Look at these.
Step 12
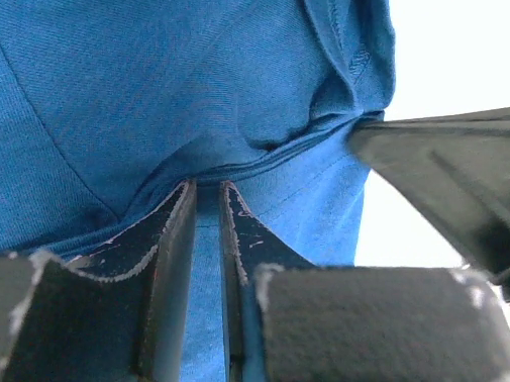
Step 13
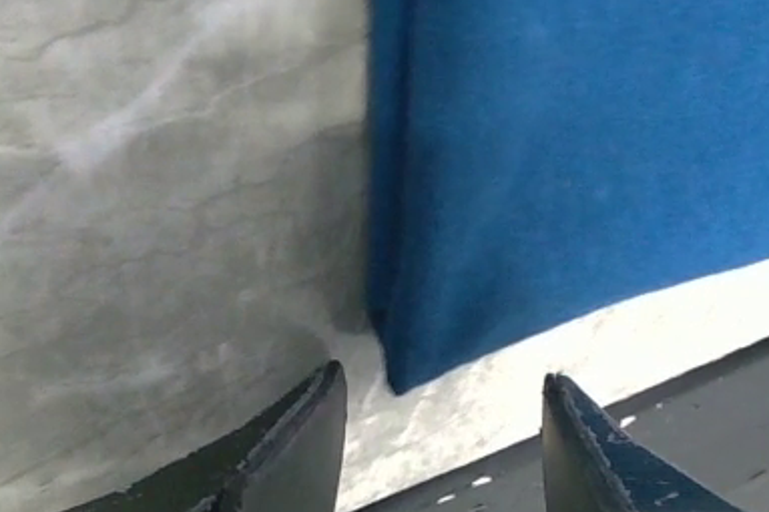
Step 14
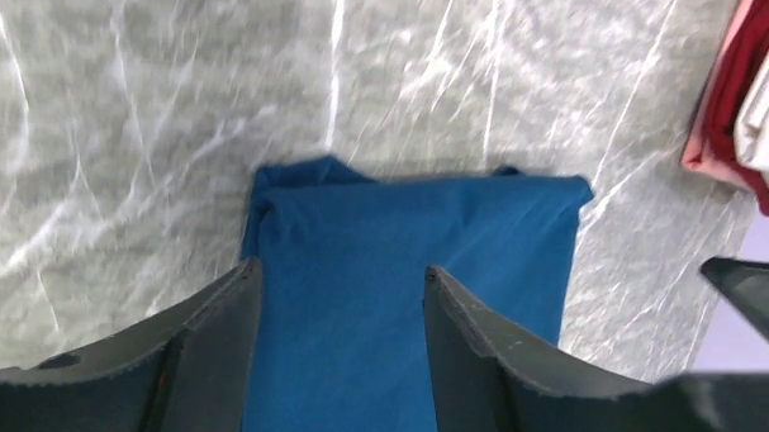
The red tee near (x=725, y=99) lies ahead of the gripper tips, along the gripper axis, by 260 mm.
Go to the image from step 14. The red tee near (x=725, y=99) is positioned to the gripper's right.
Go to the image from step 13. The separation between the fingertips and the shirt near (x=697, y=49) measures 81 mm.
